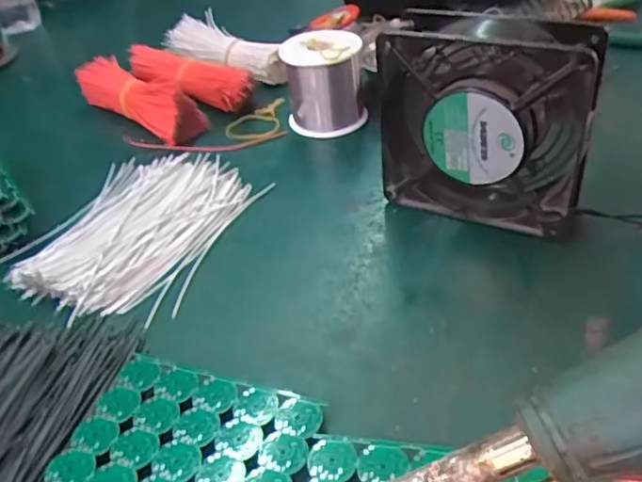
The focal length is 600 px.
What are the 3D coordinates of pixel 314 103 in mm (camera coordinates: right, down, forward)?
(-5, -114, 494)

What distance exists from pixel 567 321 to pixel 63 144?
0.431 metres

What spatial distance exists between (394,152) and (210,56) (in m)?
0.311

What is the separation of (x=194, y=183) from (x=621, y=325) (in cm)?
29.2

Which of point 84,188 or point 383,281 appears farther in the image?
point 84,188

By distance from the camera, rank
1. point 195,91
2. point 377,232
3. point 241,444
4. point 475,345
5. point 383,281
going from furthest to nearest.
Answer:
point 195,91
point 377,232
point 383,281
point 475,345
point 241,444

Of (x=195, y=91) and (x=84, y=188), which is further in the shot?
(x=195, y=91)

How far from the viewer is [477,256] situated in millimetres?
369

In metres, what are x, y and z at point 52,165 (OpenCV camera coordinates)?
(-0.218, -0.062, 0.487)

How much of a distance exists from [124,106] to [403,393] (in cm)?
39.1

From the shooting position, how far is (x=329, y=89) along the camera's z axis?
485 mm

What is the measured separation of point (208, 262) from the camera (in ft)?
1.266

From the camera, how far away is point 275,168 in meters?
0.466

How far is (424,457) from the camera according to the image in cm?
25.6

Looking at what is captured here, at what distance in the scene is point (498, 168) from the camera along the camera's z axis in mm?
354

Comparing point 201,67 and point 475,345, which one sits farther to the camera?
point 201,67

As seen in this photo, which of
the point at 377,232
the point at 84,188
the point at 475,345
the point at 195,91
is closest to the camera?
the point at 475,345

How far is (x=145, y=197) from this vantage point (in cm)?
42.6

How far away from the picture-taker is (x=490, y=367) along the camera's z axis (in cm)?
29.7

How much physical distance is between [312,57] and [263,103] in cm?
11.1

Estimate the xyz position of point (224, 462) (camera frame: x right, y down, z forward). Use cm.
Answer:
(-4.2, 9.7, 26.2)

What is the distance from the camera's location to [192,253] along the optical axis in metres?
0.391

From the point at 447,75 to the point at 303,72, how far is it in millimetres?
151
